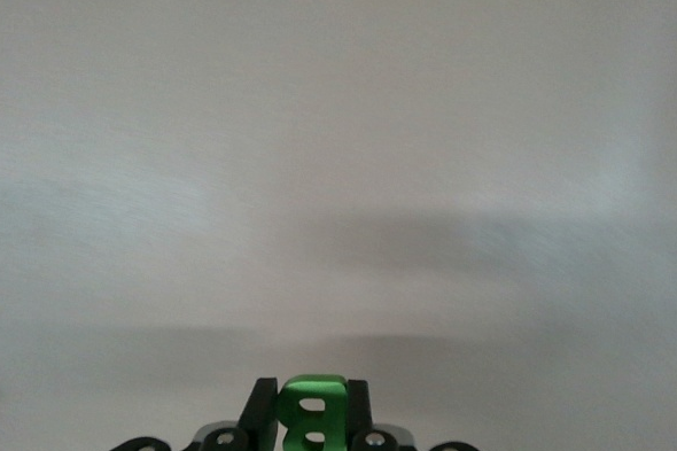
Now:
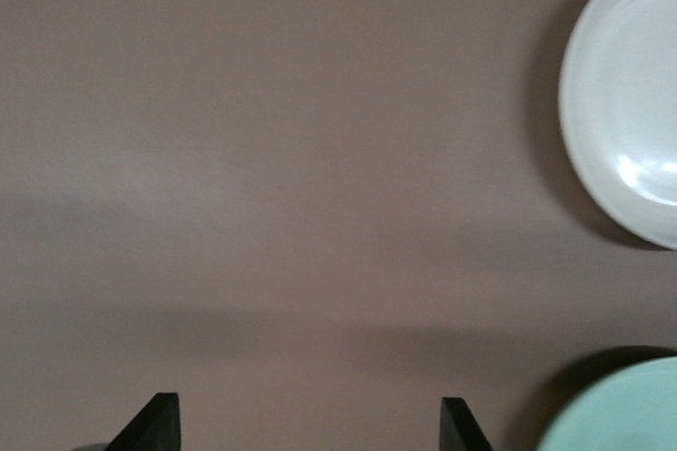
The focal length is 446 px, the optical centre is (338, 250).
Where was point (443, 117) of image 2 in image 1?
[655, 201]
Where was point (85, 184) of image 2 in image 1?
[207, 290]
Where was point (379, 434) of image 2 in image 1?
out of view
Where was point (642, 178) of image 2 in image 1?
out of view
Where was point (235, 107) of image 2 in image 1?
[407, 189]
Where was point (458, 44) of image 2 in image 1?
[674, 113]
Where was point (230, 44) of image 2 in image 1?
[400, 109]
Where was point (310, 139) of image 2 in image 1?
[500, 229]
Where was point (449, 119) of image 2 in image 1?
[662, 204]
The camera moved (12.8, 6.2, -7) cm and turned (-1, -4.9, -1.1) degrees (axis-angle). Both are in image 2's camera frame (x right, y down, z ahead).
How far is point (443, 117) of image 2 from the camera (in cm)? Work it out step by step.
In image 1: (655, 201)
Lens distortion: small
With the camera's turn undone = (655, 201) rotated by (1, 4.9, 1.1) degrees = (718, 196)
Shift in x = 718 - 443 = 275 px
Pixels from centre = 718 - 338 = 380 px
Depth = (focal length · move right - pixels from centre · move ahead) / shift = (446 · 12.8 - 380 · (-7)) / 275 = (5708.8 - (-2660)) / 275 = 8368.8 / 275 = 30.4 cm
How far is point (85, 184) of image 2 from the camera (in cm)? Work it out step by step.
In image 1: (207, 290)
Lens distortion: small
With the camera's turn undone = (207, 290) rotated by (1, 4.9, 1.1) degrees = (247, 279)
Shift in x = 247 - 85 = 162 px
Pixels from centre = 247 - 338 = -91 px
Depth = (focal length · move right - pixels from centre · move ahead) / shift = (446 · 12.8 - (-91) · (-7)) / 162 = (5708.8 - 637) / 162 = 5071.8 / 162 = 31.3 cm
